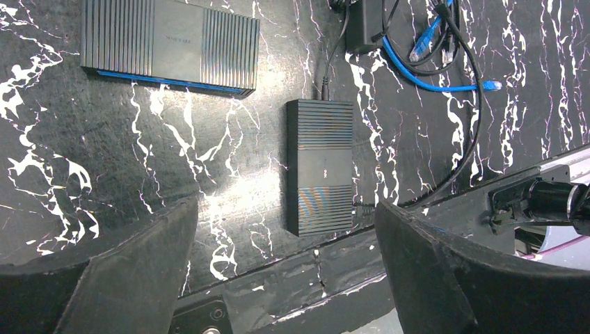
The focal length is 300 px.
1. Is the matte-black ribbed box at 318,118 on the gripper's right or left side?
Options: left | right
right
2. Give me the depth of the matte-black ribbed box at 318,118.
Options: 19.1 inches | 12.0 inches
12.0 inches
